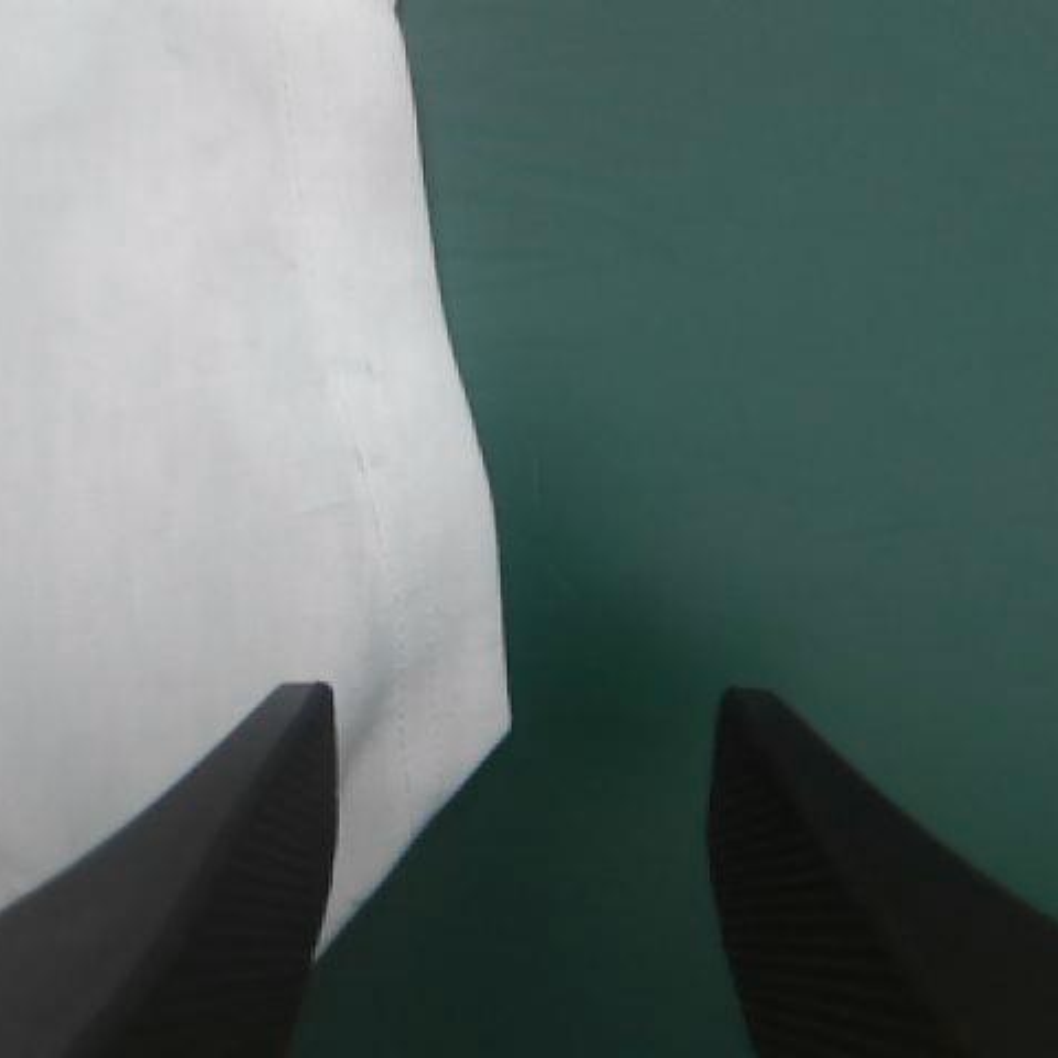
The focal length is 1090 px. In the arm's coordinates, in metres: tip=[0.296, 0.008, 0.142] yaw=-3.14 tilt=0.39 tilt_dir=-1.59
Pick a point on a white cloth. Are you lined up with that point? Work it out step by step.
White cloth: pixel (148, 472)
Where the gripper would land: (514, 676)
Gap right in the picture ~ -0.059 m
Gap up in the picture ~ 0.032 m
Picture right, in the arm's axes = (cos(yaw), sin(yaw)) = (cos(-3.14), sin(-3.14)) = (-1.000, -0.002)
Picture up, in the arm's axes = (-sin(yaw), cos(yaw)) = (0.002, -1.000)
Move = gap right * picture right + gap up * picture up = -0.059 * (-1.000, -0.002) + 0.032 * (0.002, -1.000) = (0.059, -0.032) m
Goal = tip + move = (0.296, 0.008) + (0.059, -0.032) = (0.355, -0.024) m
Length of the move = sqrt(0.059**2 + (-0.032)**2) = 0.067 m
Lined up (within 0.02 m)? 0.067 >= 0.02, so no
